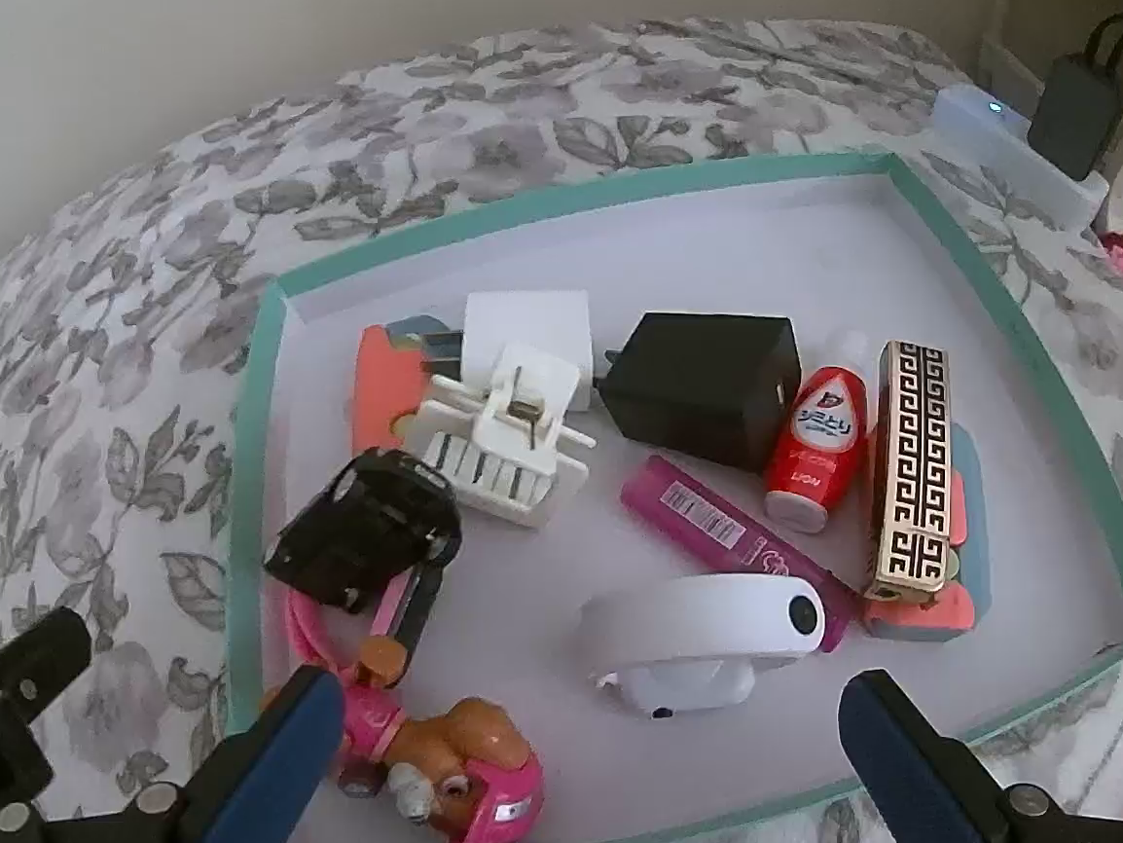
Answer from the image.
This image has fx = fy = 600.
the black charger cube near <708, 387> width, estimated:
5.6 cm
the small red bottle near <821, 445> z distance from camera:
17.0 cm
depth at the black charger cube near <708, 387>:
16.3 cm
